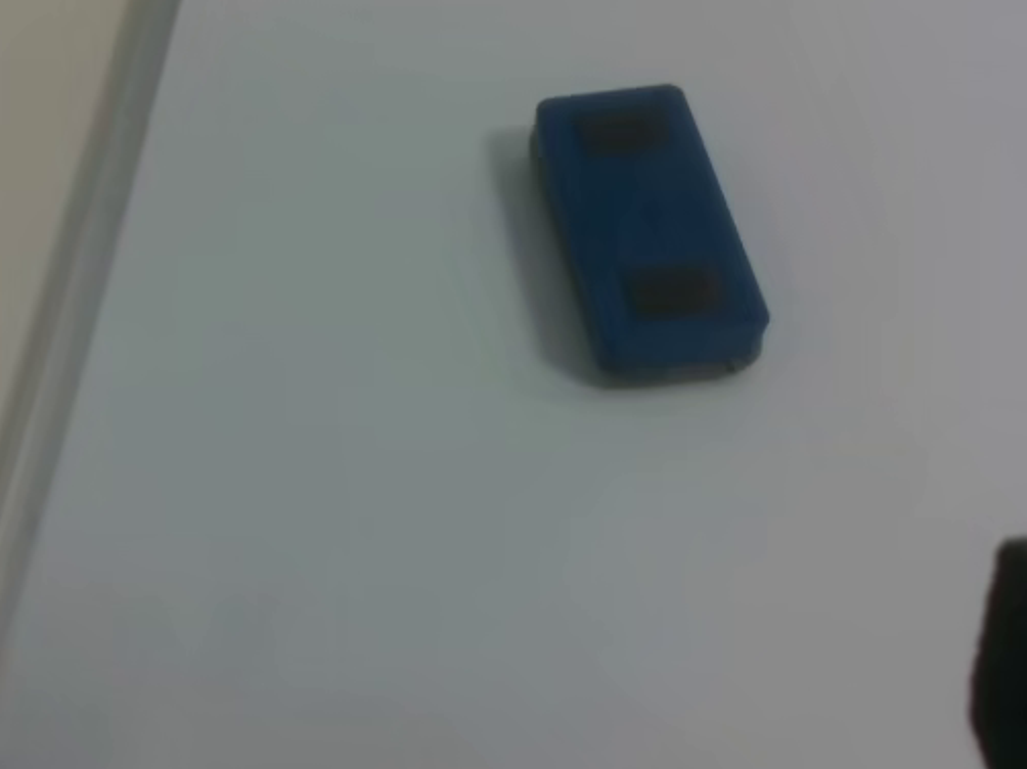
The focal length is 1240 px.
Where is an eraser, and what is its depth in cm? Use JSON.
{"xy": [651, 232], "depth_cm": 42.7}
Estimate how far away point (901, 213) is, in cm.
45.5
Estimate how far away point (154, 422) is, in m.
0.426
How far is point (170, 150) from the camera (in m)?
0.489
